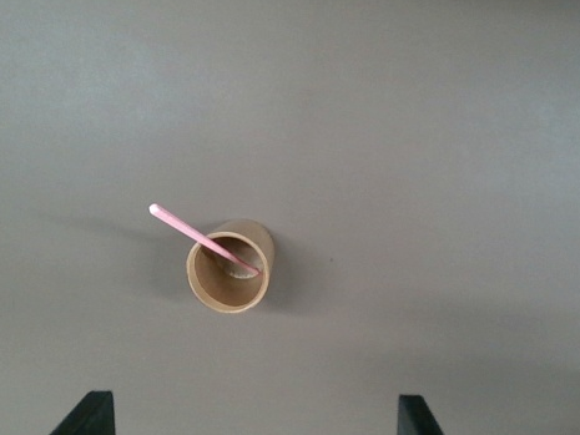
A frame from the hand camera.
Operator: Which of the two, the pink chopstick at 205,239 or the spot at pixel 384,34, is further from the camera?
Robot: The spot at pixel 384,34.
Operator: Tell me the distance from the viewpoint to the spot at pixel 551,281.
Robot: About 58.9 cm.
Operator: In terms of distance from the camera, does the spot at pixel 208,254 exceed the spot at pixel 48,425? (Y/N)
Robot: N.
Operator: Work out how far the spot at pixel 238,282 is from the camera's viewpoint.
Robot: About 56.9 cm.
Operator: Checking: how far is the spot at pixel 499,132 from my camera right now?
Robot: About 57.0 cm.
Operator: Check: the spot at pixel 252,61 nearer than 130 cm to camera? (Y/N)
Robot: Y.
